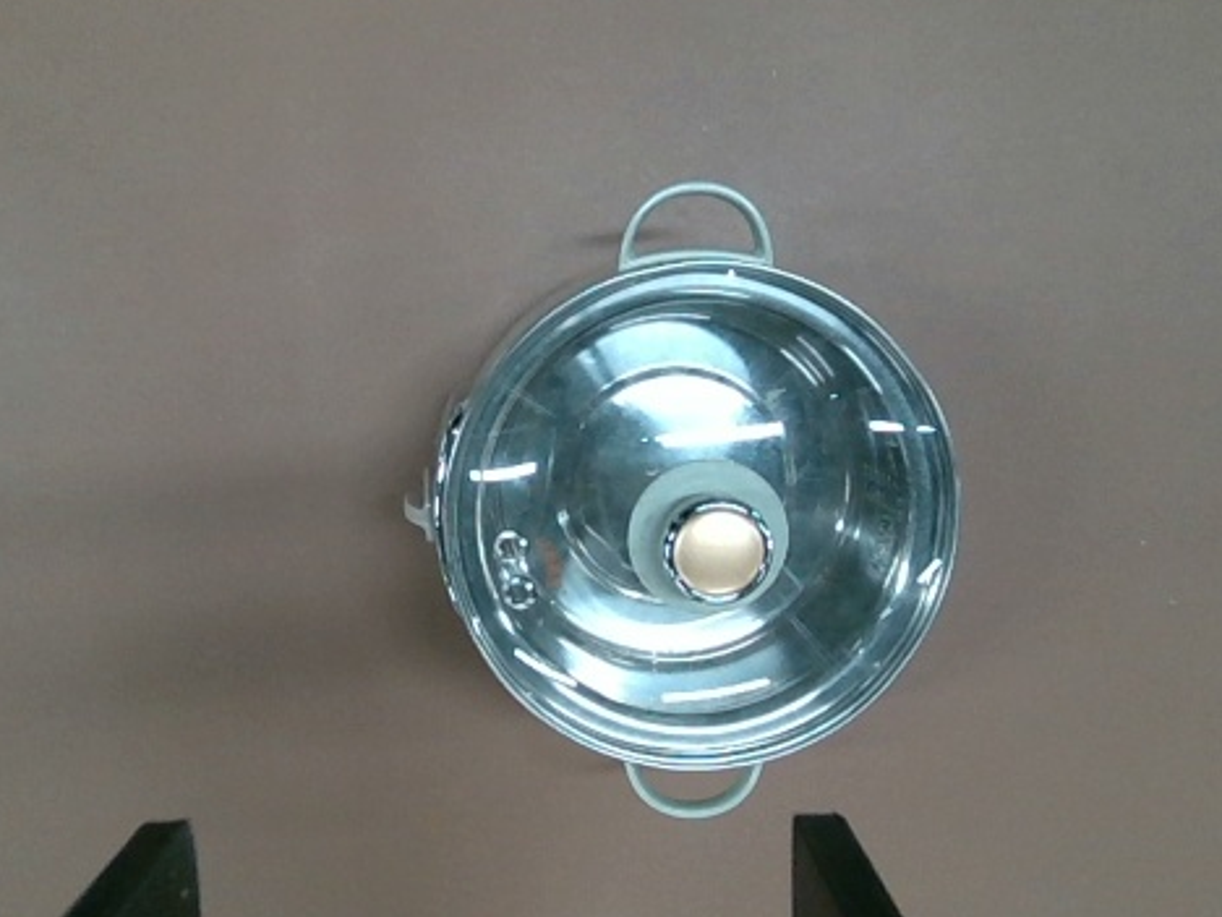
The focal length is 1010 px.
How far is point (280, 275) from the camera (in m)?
0.579
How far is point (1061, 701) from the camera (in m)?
0.623
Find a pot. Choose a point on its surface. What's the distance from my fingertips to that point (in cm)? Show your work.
Where the fingertips would meet: pixel (496, 834), depth ≈ 16.4 cm
Pot: pixel (703, 536), depth ≈ 42.5 cm
Ahead = object depth - fingertip depth = 42.5 - 16.4 = 26.1 cm
Right of the fingertips ≈ 7.0 cm
Down from the fingertips ≈ -3.0 cm
Distance = √(ahead² + right² + down²) = √(26.1² + 7.0² + (-3.0)²) = 27.2 cm
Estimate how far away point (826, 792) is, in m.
0.630
